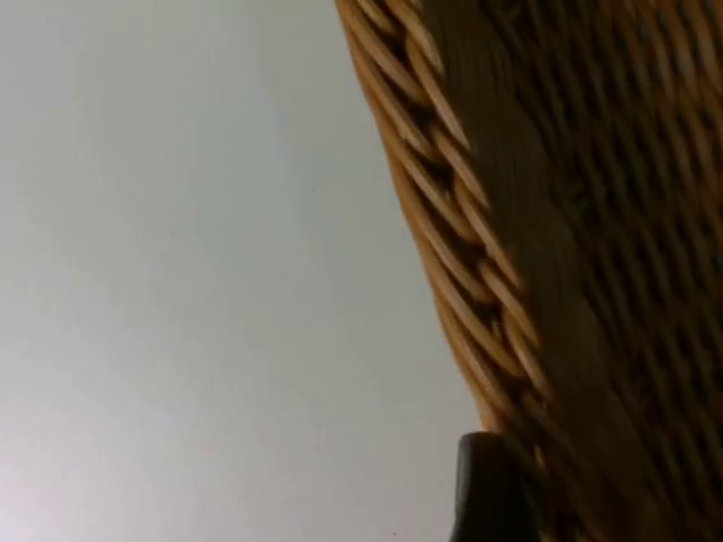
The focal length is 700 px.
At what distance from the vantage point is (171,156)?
0.685ft

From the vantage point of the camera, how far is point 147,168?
0.689ft

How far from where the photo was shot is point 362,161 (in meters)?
0.199

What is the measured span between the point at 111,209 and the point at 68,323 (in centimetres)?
3.7

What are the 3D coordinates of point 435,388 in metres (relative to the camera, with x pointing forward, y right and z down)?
(0.195, 0.021, 0.033)

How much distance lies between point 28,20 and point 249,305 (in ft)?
0.363

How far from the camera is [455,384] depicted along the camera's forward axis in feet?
0.638

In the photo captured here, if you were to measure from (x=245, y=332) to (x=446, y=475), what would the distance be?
0.231 feet

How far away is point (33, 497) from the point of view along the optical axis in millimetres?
215

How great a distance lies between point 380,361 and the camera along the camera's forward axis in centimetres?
19.8

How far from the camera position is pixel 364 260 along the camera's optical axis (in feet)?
0.653

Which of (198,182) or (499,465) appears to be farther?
(198,182)

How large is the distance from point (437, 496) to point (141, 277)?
0.107 metres

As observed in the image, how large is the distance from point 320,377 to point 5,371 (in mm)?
98

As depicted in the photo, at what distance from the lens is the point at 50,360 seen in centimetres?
21.5

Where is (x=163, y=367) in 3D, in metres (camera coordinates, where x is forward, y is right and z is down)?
(0.209, -0.059, 0.029)

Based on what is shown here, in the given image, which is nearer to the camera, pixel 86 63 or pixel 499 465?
pixel 499 465

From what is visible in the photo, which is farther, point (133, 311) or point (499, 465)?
point (133, 311)

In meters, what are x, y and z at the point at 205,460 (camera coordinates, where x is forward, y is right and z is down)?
(0.207, -0.046, 0.056)

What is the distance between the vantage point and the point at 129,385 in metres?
0.211

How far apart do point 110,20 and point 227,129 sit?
0.049m
